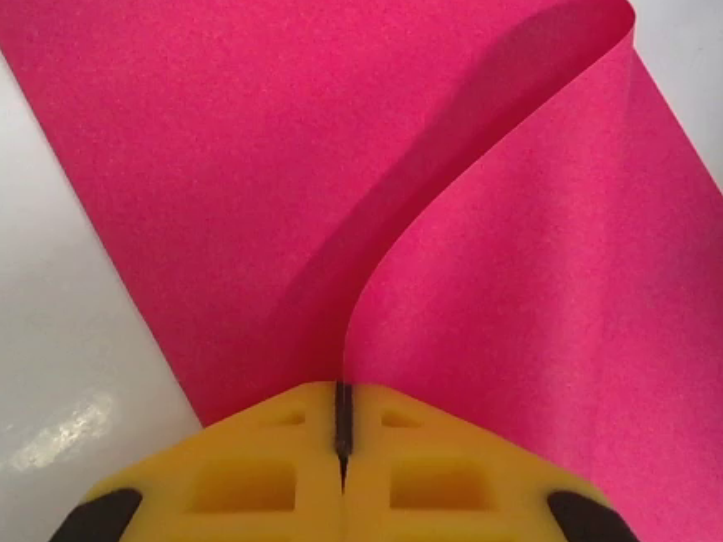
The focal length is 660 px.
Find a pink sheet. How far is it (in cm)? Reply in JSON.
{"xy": [344, 100], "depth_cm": 10.4}
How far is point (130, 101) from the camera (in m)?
0.098
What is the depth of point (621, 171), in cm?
11.2
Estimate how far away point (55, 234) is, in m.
0.093
